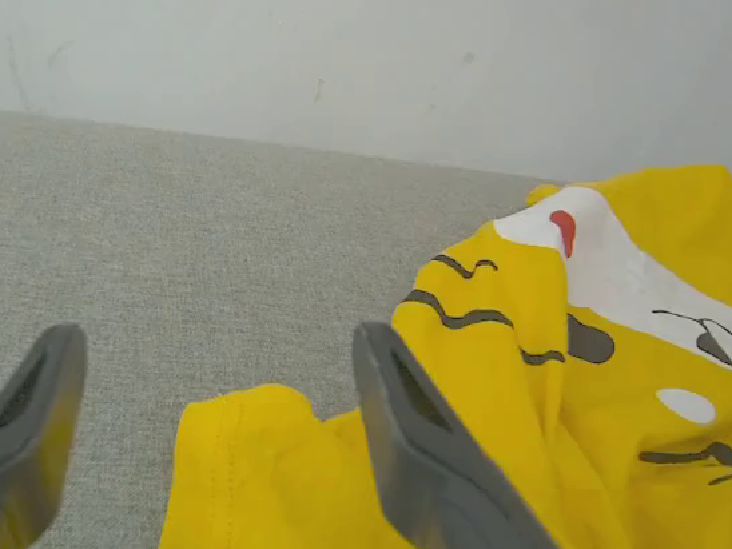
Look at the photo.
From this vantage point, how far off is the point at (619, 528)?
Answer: 20.4 cm
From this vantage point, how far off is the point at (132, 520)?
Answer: 17.7 cm
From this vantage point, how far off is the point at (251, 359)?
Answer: 23.7 cm
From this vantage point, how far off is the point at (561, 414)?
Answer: 24.4 cm
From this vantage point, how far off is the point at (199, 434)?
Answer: 19.1 cm
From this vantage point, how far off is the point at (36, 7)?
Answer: 49.3 cm
